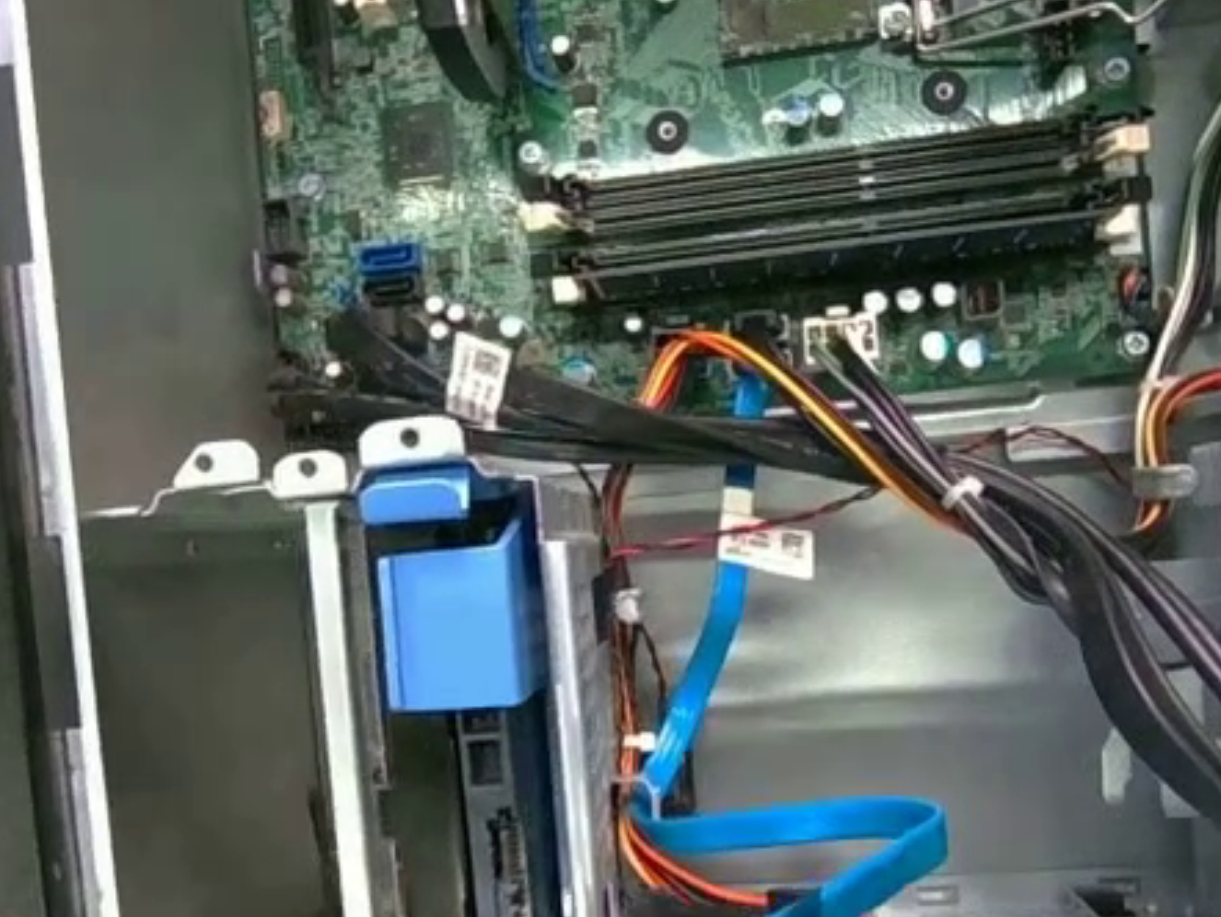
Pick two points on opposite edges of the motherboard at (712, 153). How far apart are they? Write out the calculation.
Actual size ≈ 24.1 cm
Endpoints: (263, 153), (1142, 153)
Apparent size = 1142 - 263 = 879 px
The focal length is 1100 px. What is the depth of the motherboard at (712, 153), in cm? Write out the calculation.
Distance = focal length · actual size / apparent size = 1100 · 24.1 / 879 = 30.2 cm
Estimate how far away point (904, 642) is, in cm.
32.2
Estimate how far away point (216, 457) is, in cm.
18.5
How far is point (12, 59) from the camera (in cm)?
17.6
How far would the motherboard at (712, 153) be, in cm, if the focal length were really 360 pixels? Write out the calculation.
Distance = focal length · actual size / apparent size = 360 · 24.1 / 879 = 9.9 cm
